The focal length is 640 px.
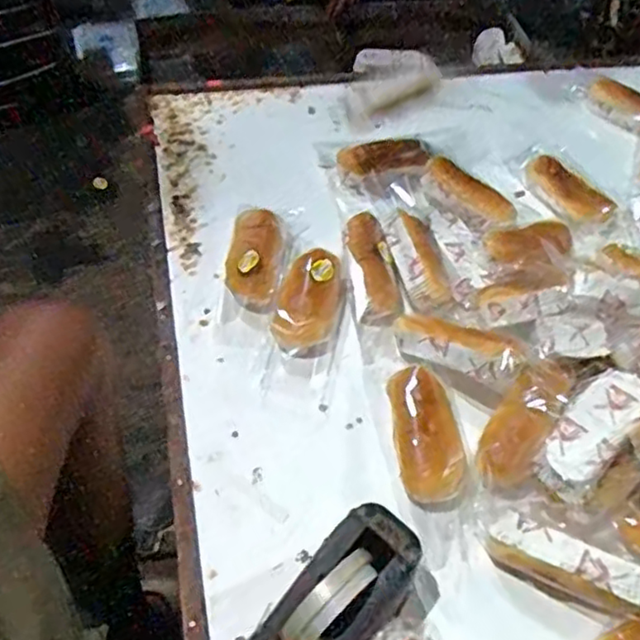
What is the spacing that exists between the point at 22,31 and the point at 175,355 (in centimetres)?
74.3

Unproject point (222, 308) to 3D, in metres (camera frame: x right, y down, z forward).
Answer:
(-0.120, -0.015, 0.772)

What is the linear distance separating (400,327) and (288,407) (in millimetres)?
163

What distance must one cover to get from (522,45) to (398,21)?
413 millimetres

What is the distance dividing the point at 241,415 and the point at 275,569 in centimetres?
16.7

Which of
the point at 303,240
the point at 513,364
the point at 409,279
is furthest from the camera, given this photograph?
the point at 303,240

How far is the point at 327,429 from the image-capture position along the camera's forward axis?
701 millimetres

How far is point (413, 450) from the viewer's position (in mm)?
662

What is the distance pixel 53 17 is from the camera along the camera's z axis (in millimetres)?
1174

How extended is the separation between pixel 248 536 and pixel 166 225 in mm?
427

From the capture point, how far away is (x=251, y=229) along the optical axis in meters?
0.817

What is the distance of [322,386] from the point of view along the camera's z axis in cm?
72.7

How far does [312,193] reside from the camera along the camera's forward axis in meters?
0.906

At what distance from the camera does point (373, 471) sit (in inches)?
26.53

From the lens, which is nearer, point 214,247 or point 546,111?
point 214,247

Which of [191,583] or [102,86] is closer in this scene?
[191,583]

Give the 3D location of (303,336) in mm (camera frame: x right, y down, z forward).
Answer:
(-20, 18, 738)

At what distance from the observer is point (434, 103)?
0.988 meters

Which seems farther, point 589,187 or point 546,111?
point 546,111

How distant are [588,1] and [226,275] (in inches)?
59.63

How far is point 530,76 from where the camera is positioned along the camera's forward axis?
43.51 inches

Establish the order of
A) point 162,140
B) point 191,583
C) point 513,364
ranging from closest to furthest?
point 191,583 → point 513,364 → point 162,140

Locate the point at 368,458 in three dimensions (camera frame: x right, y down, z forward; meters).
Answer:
(0.050, 0.147, 0.683)
